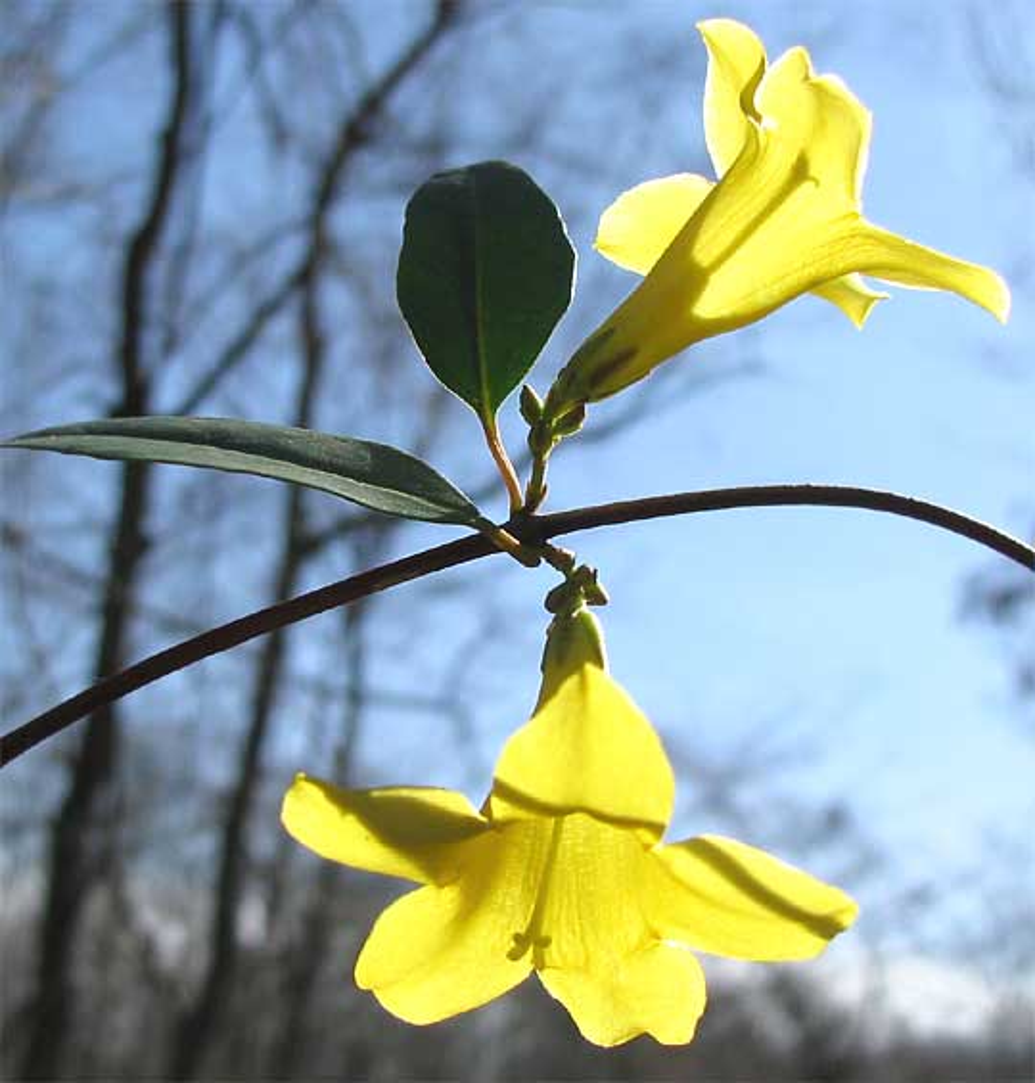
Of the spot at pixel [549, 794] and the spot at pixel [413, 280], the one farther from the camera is the spot at pixel [413, 280].
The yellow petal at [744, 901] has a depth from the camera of 4.0 inches.
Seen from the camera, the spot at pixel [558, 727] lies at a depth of 3.6 inches.
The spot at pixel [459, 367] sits 4.7 inches from the camera.
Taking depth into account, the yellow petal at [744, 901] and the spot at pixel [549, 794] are 0.6 inches apart.
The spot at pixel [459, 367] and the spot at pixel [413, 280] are 0.2 inches apart.
